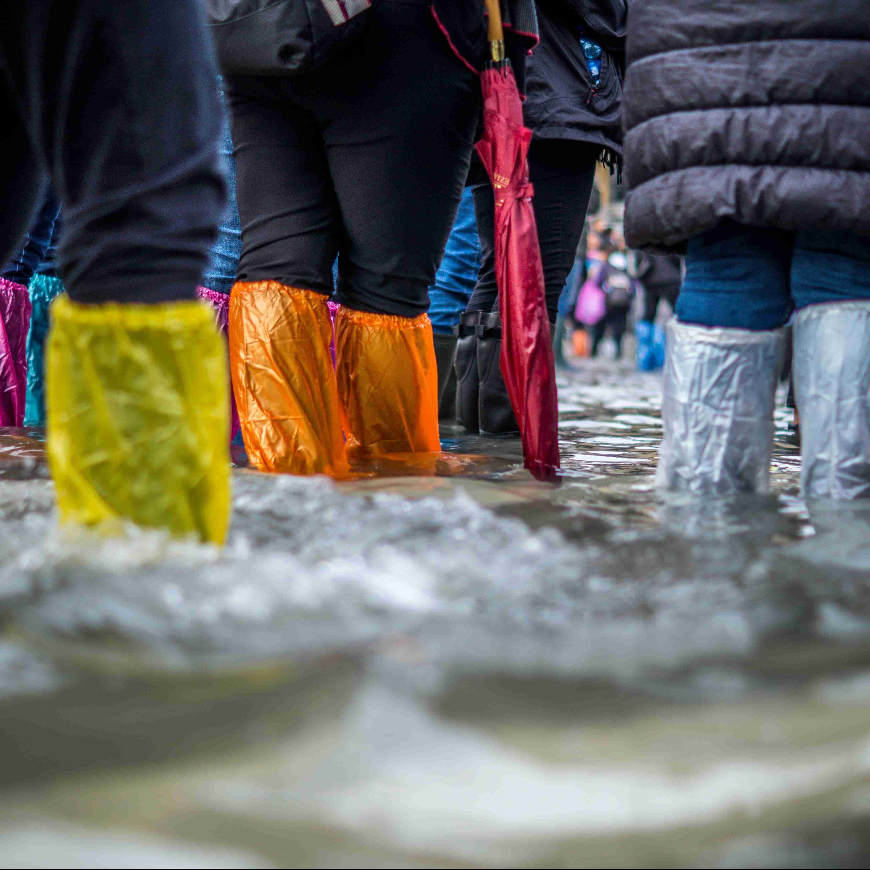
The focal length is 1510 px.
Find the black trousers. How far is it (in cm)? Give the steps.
Location: (551, 216)
Endpoints: (494, 310), (579, 143)
Apparent size = √((579 − 494)² + (310 − 143)²) = 187 px
Physical size ≈ 42.8 cm
Distance = focal length × physical size ÷ apparent size = 1510 × 42.8 ÷ 187 = 345.6 cm
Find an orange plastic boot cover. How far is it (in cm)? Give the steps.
Location: (285, 378)
Endpoints: (264, 281), (304, 472)
Apparent size = √((304 − 264)² + (472 − 281)²) = 195 px
Physical size ≈ 34.4 cm
Distance = focal length × physical size ÷ apparent size = 1510 × 34.4 ÷ 195 = 266.4 cm
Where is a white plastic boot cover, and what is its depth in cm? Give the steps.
Location: (718, 409)
Endpoints: (708, 492), (727, 329)
Apparent size = √((727 − 708)² + (492 − 329)²) = 164 px
Physical size ≈ 26.5 cm
Distance = focal length × physical size ÷ apparent size = 1510 × 26.5 ÷ 164 = 244.0 cm
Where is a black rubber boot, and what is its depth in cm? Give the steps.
Location: (492, 380)
Endpoints: (486, 314), (498, 434)
Apparent size = √((498 − 486)² + (434 − 314)²) = 121 px
Physical size ≈ 28.3 cm
Distance = focal length × physical size ÷ apparent size = 1510 × 28.3 ÷ 121 = 353.2 cm
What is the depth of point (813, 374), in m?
2.381
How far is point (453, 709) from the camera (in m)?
1.751
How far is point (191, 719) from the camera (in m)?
1.752
